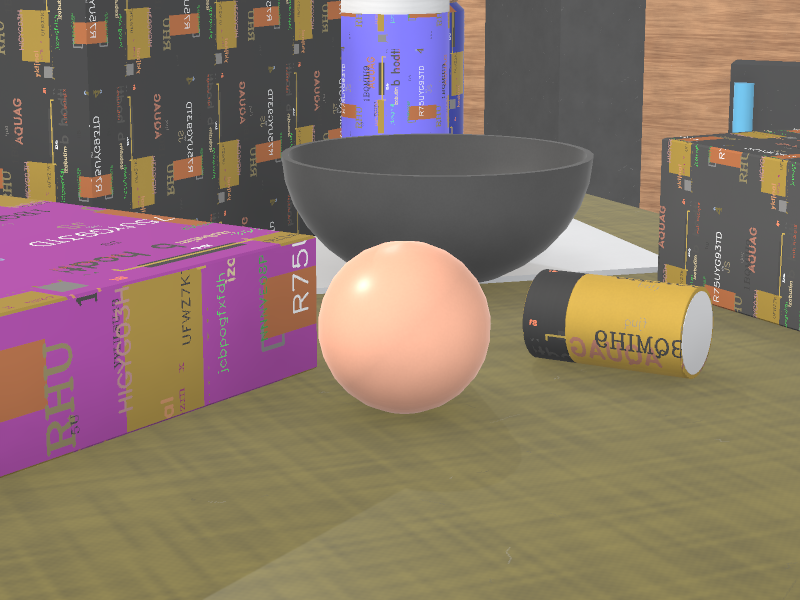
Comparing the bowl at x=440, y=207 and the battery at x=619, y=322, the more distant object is the bowl.
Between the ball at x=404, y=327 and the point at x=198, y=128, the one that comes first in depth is the ball at x=404, y=327.
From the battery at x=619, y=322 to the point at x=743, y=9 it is 374.8 cm.
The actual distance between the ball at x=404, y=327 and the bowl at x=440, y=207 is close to 17.7 cm.
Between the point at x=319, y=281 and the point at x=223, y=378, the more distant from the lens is the point at x=319, y=281.
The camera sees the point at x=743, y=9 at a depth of 423.5 cm.
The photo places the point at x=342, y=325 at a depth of 56.7 cm.
